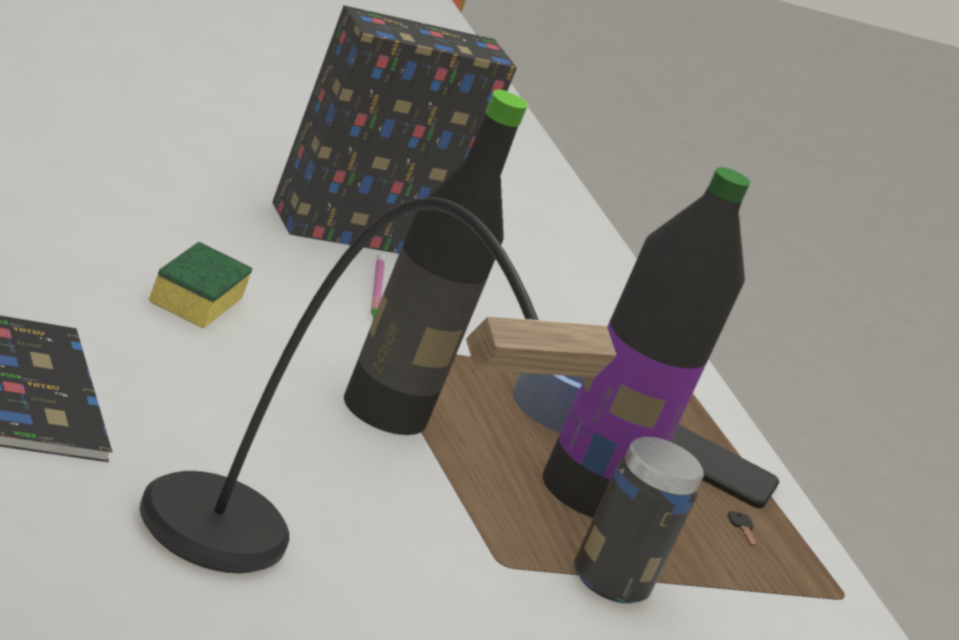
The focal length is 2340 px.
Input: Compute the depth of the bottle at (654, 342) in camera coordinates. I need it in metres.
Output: 1.90 m
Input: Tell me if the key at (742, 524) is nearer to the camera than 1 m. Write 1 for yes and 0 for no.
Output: 0
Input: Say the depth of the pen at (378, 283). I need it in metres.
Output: 2.20 m
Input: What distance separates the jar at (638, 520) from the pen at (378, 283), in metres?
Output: 0.48 m
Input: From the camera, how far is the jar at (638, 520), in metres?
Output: 1.82 m
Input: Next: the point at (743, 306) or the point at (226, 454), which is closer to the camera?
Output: the point at (226, 454)
